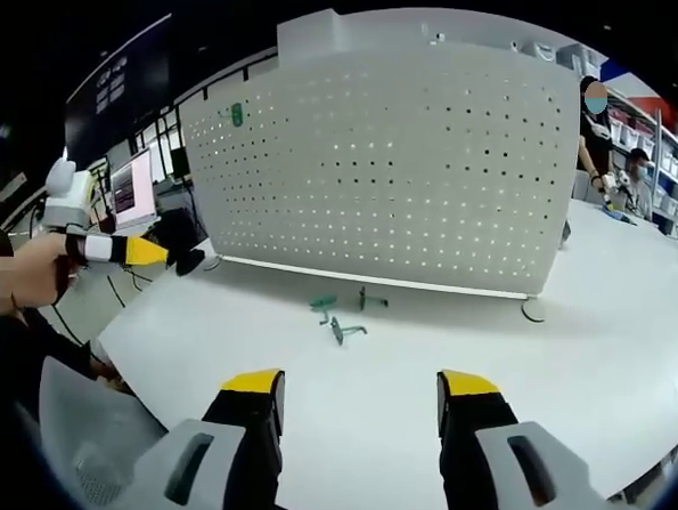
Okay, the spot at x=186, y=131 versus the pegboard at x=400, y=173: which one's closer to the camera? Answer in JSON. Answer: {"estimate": "pegboard at x=400, y=173"}
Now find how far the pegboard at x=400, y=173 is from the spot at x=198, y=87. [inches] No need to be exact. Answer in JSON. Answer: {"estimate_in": 197}
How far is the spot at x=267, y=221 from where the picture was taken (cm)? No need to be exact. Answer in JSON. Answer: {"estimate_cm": 44}
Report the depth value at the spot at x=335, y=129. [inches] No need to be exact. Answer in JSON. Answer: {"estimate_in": 12}
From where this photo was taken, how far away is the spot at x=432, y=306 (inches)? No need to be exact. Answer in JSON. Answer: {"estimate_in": 14}
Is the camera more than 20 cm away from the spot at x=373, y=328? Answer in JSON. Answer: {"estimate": true}
